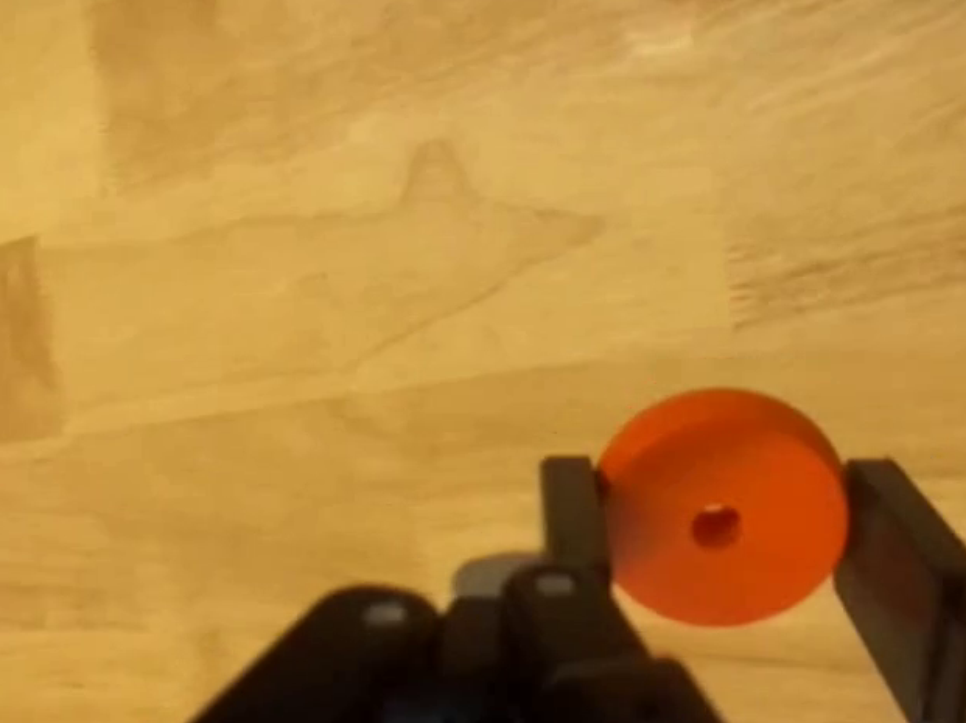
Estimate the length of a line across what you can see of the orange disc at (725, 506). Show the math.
Physical size: about 3.5 cm
Opposite edges: (709, 390), (742, 624)
Apparent size = sqrt((742 - 709)^2 + (624 - 390)^2) = 236 px
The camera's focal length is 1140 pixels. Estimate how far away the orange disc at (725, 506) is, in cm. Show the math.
Distance = focal length * physical size / apparent size = 1140 * 3.5 / 236 = 16.9 cm
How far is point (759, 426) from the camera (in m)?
0.160
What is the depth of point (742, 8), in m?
0.285
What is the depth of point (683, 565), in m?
0.168
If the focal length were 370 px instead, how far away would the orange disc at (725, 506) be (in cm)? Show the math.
Distance = focal length * physical size / apparent size = 370 * 3.5 / 236 = 5.5 cm
